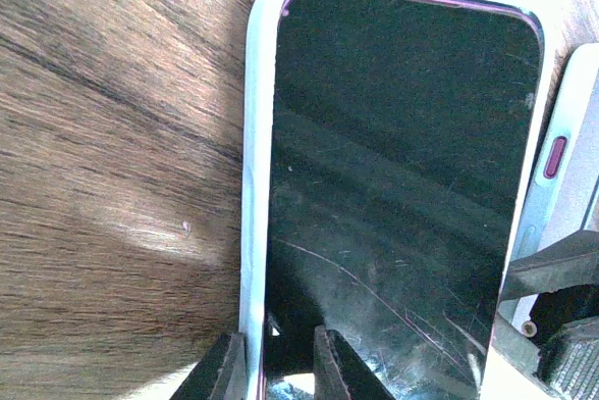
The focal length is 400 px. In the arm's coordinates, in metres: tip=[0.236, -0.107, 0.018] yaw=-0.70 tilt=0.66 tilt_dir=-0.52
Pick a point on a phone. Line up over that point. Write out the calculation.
Phone: pixel (398, 81)
Going straight down, the gripper lands at: (278, 354)
Offset right in the picture ≈ 0.029 m
Offset up in the picture ≈ 0.061 m
Picture right, in the arm's axes = (cos(yaw), sin(yaw)) = (cos(-0.70), sin(-0.70)) = (0.765, -0.644)
Picture up, in the arm's axes = (-sin(yaw), cos(yaw)) = (0.644, 0.765)
Move = offset right · picture right + offset up · picture up = 0.029 · (0.765, -0.644) + 0.061 · (0.644, 0.765) = (0.061, 0.028) m
Target = tip + move = (0.236, -0.107) + (0.061, 0.028) = (0.297, -0.079) m
Length of the move = √(0.061² + 0.028²) = 0.067 m
Lined up before the move (within 0.02 m)? 0.067 ≥ 0.02, so no
